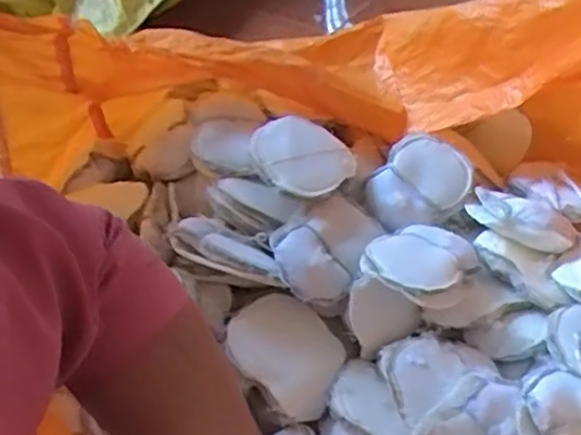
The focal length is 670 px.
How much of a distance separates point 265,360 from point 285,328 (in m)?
0.066

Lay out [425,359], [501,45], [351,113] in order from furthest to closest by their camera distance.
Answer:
[351,113], [501,45], [425,359]

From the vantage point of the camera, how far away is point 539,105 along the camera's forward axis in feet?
3.321

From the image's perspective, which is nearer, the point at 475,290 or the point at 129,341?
the point at 129,341

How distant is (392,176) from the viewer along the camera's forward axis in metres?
1.027

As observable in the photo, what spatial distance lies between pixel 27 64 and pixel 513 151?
2.671ft

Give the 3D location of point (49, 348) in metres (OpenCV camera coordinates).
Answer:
(-0.109, 0.060, 0.310)

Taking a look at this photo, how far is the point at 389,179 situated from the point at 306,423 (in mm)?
386

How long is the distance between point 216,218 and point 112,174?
23.5 centimetres

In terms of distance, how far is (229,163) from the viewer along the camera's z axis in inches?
40.96

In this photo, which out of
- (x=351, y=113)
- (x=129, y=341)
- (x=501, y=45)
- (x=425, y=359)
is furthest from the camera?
(x=351, y=113)

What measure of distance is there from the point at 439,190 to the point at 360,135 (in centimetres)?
19.4

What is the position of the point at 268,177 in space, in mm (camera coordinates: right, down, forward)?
(-31, -59, 981)

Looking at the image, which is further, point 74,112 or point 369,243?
point 74,112

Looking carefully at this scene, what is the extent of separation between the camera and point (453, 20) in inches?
42.28

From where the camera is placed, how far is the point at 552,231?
35.83 inches

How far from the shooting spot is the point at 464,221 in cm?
104.8

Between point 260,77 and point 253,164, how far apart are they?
5.75 inches

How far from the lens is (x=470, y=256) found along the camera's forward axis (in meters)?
0.922

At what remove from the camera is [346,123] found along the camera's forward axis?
1.178 m

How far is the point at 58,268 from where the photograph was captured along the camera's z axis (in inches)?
13.24

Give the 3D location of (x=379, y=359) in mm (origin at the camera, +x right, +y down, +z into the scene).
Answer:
(121, 193, 893)

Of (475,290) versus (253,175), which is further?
(253,175)
